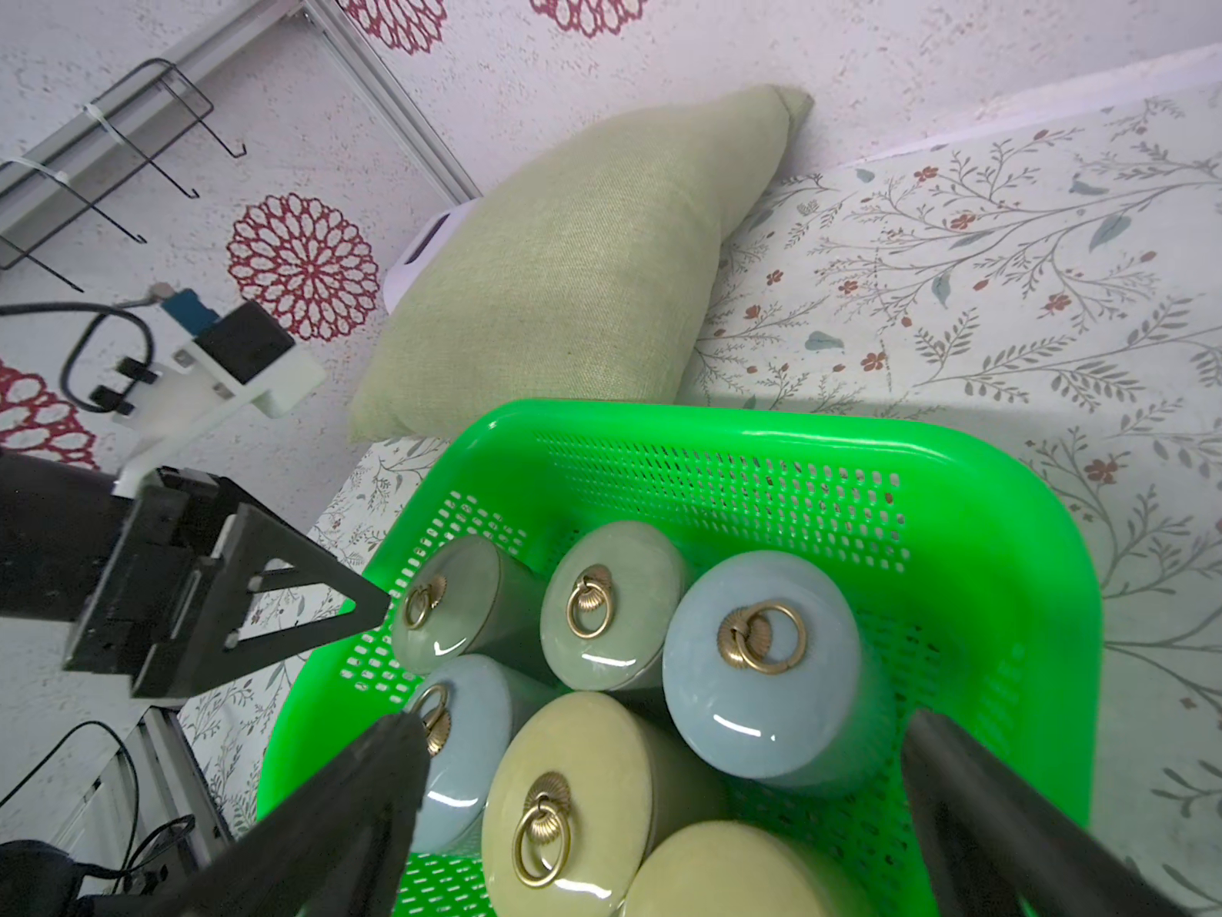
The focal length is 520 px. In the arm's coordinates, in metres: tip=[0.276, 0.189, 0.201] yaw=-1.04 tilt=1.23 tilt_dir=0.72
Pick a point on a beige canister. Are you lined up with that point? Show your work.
Beige canister: at (728, 874)
Where the gripper would land if it went straight down: (879, 858)
Gap right in the image ≈ -0.029 m
Gap up in the image ≈ -0.011 m
Image right, in the arm's axes = (cos(yaw), sin(yaw)) = (cos(-1.04), sin(-1.04)) = (0.506, -0.862)
Image up, in the arm's axes = (-sin(yaw), cos(yaw)) = (0.862, 0.506)
Move = gap right × image right + gap up × image up = -0.029 × (0.506, -0.862) + (-0.011) × (0.862, 0.506) = (-0.024, 0.019) m
New position = tip + move = (0.276, 0.189) + (-0.024, 0.019) = (0.252, 0.208) m
Length of the move = √((-0.024)² + 0.019²) = 0.031 m
Lined up (within 0.02 m)? 0.031 ≥ 0.02, so no
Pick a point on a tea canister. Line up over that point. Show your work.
Tea canister: at (779, 697)
Where the gripper would land if it went straight down: (879, 858)
Gap right in the image ≈ -0.005 m
Gap up in the image ≈ 0.034 m
Image right, in the arm's axes = (cos(yaw), sin(yaw)) = (cos(-1.04), sin(-1.04)) = (0.506, -0.862)
Image up, in the arm's axes = (-sin(yaw), cos(yaw)) = (0.862, 0.506)
Move = gap right × image right + gap up × image up = -0.005 × (0.506, -0.862) + 0.034 × (0.862, 0.506) = (0.027, 0.022) m
New position = tip + move = (0.276, 0.189) + (0.027, 0.022) = (0.303, 0.211) m
Length of the move = √(0.027² + 0.022²) = 0.035 m
Already lined up (within 0.02 m)? 0.035 ≥ 0.02, so no
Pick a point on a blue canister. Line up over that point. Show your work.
Blue canister: at (477, 701)
Where the gripper would land if it went straight down: (879, 858)
Gap right in the image ≈ -0.155 m
Gap up in the image ≈ 0.055 m
Image right, in the arm's axes = (cos(yaw), sin(yaw)) = (cos(-1.04), sin(-1.04)) = (0.506, -0.862)
Image up, in the arm's axes = (-sin(yaw), cos(yaw)) = (0.862, 0.506)
Move = gap right × image right + gap up × image up = -0.155 × (0.506, -0.862) + 0.055 × (0.862, 0.506) = (-0.031, 0.161) m
New position = tip + move = (0.276, 0.189) + (-0.031, 0.161) = (0.245, 0.350) m
Length of the move = √((-0.031)² + 0.161²) = 0.164 m
Already lined up (within 0.02 m)? 0.164 ≥ 0.02, so no
